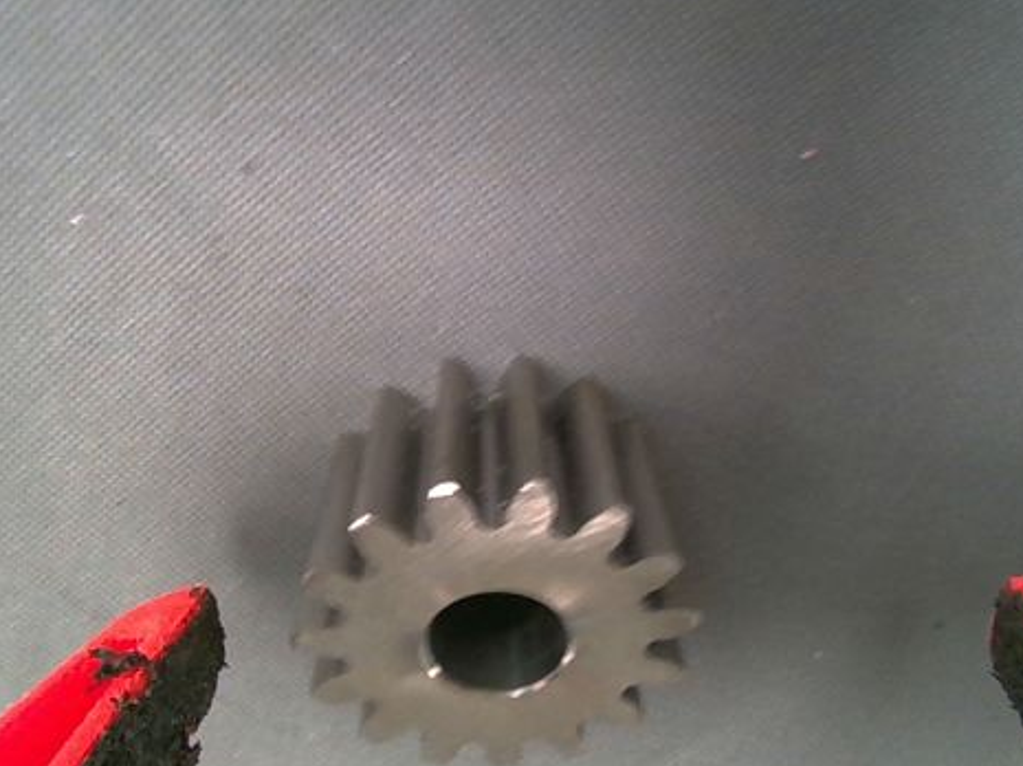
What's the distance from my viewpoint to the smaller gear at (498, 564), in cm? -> 8.2cm
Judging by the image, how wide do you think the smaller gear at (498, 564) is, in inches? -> 1.5in
